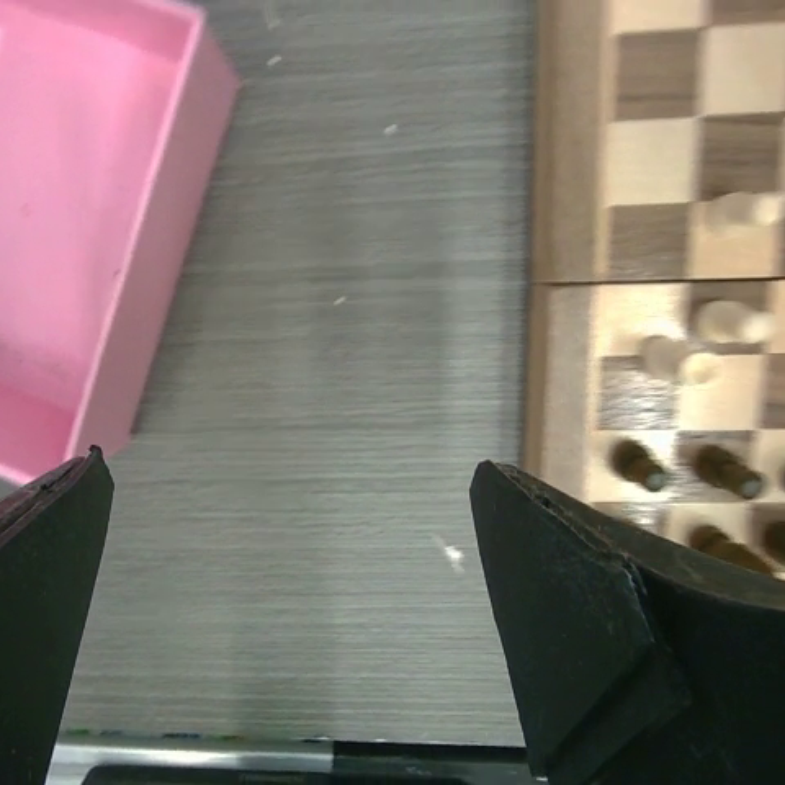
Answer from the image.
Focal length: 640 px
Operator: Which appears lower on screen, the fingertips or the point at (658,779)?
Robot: the point at (658,779)
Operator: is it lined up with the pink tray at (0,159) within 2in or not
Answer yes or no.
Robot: no
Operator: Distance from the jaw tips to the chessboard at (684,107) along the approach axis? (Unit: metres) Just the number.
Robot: 0.143
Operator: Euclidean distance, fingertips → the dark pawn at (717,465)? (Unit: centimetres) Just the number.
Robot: 18.7
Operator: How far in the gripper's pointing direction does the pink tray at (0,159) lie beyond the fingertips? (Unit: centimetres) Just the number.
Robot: 17.5
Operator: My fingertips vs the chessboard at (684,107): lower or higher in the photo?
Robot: lower
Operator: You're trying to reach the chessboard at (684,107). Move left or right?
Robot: right
